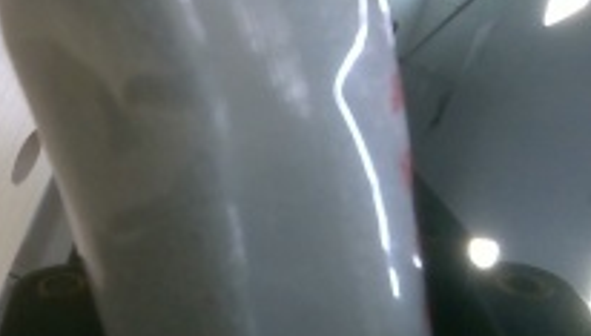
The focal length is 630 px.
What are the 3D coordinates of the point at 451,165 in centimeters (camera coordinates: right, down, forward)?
(92.3, -2.3, 396.6)

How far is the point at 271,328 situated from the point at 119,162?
0.074 ft

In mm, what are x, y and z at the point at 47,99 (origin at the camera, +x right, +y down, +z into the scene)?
(-25, -7, 61)

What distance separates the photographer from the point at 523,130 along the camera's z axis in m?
3.812

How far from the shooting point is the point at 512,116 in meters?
3.853

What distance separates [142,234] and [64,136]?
0.013 metres

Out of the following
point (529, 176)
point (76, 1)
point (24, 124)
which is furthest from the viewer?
point (529, 176)

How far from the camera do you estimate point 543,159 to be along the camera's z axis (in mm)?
3725

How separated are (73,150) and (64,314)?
21 millimetres

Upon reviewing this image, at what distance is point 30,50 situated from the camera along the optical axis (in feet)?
0.194

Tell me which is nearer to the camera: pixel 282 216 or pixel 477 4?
pixel 282 216

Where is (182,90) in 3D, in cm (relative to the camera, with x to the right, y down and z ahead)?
(-1.1, -0.7, 5.7)

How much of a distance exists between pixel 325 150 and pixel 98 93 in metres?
0.023

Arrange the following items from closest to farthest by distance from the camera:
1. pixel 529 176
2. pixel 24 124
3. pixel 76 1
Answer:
1. pixel 76 1
2. pixel 24 124
3. pixel 529 176

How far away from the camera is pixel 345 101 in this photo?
6.3cm

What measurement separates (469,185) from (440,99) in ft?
1.795

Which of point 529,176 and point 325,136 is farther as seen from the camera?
point 529,176

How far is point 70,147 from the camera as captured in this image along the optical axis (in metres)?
0.062

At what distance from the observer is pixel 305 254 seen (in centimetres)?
6.4

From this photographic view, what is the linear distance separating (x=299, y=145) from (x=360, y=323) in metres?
0.020

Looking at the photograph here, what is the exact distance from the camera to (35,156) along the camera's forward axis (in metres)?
0.516

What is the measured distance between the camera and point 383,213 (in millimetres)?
67
